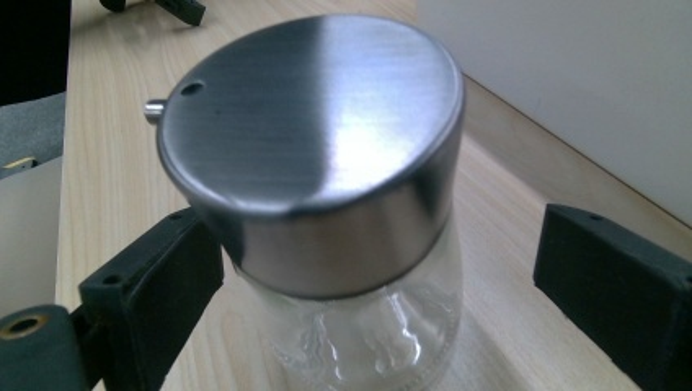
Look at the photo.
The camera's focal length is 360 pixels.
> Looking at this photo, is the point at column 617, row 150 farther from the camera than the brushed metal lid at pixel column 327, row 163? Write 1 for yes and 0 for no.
1
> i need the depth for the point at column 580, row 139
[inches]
6.6 in.
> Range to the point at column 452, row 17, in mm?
207 mm.
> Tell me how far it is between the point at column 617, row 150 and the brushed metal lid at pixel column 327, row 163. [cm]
15.9 cm.
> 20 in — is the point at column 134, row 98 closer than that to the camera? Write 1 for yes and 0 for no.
1
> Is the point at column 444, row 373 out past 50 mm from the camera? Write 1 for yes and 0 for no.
1
